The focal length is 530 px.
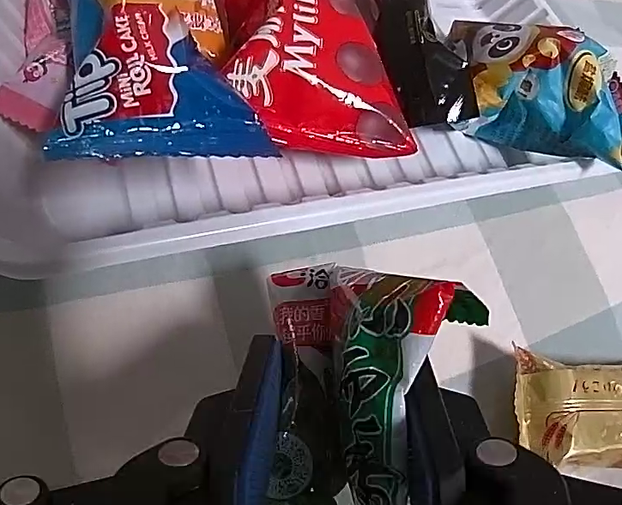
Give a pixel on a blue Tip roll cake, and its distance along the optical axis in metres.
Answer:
[129,45], 0.133 metres

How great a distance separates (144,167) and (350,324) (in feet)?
0.379

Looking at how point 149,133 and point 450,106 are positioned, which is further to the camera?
point 450,106

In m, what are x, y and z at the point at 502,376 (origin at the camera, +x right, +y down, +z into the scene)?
(0.068, 0.045, 0.178)

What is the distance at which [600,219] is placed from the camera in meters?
0.226

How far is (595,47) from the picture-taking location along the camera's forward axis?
20.1 cm

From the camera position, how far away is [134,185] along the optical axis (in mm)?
181

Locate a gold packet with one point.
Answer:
[592,414]

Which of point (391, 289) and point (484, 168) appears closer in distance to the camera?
point (391, 289)

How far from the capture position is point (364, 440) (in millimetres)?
97

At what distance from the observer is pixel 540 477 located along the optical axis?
0.069 meters

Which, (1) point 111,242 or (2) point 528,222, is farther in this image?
(2) point 528,222

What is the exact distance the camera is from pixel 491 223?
0.683 ft

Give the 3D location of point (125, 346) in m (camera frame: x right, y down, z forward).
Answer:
(-0.056, 0.029, 0.152)

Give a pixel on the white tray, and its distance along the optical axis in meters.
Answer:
[111, 243], 0.146 meters

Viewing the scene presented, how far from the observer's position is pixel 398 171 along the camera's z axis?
8.31 inches

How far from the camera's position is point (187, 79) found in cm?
14.2

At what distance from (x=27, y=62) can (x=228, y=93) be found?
0.083m

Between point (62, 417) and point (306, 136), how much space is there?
0.405ft

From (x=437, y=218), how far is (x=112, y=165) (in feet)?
0.412
